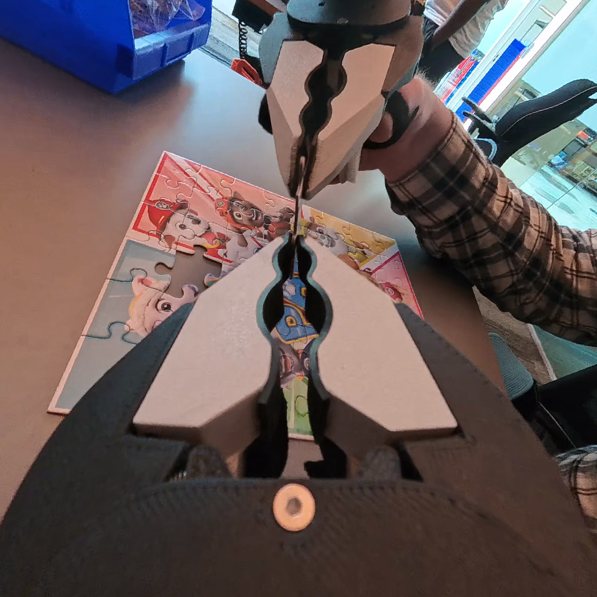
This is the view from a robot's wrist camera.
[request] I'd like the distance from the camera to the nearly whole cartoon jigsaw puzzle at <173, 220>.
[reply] about 24.9 cm
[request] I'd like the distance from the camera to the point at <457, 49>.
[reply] about 156.2 cm
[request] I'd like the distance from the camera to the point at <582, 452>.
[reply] about 40.4 cm
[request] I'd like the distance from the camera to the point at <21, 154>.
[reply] about 21.9 cm
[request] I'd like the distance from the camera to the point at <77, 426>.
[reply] about 6.6 cm
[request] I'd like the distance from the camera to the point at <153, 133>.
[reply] about 30.0 cm
